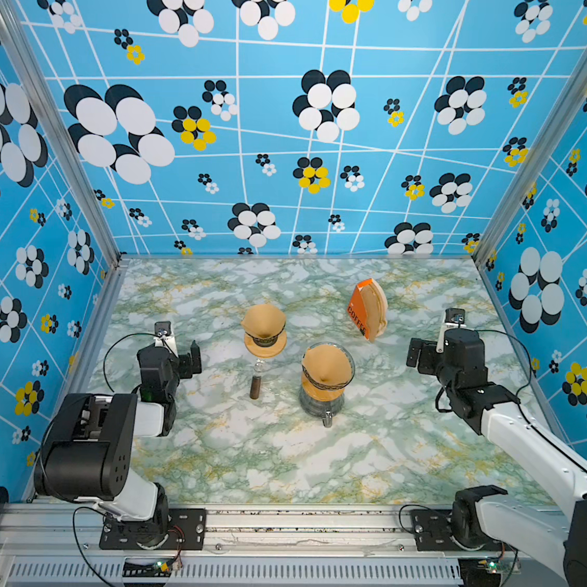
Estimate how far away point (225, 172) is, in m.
1.049
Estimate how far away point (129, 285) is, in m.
1.157
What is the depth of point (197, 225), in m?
1.188
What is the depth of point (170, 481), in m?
0.814
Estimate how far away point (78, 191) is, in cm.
104.3
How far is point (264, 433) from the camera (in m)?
0.880
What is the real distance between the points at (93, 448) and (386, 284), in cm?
91.1
